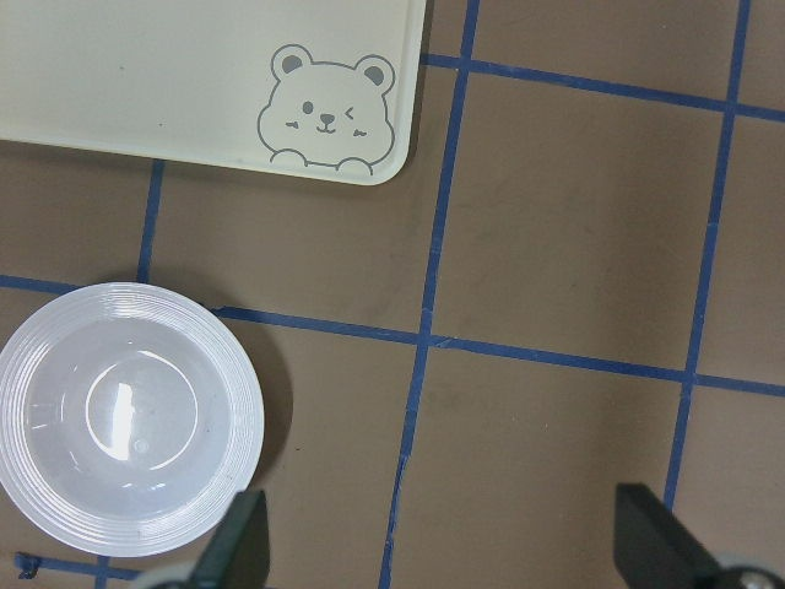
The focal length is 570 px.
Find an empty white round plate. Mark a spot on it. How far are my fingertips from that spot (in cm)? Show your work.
Where the fingertips would meet: at (438, 503), depth: about 16.0 cm
Empty white round plate: at (25, 419), depth: about 46.3 cm
Ahead = object depth - fingertip depth = 46.3 - 16.0 = 30.3 cm
Right of the fingertips: about -31.9 cm
Down from the fingertips: about 4.6 cm
Distance = sqrt(ahead^2 + right^2 + down^2) = sqrt(30.3^2 + (-31.9)^2 + 4.6^2) = 44.2 cm
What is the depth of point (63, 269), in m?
0.48
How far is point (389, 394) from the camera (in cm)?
49.6
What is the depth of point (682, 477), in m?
0.51
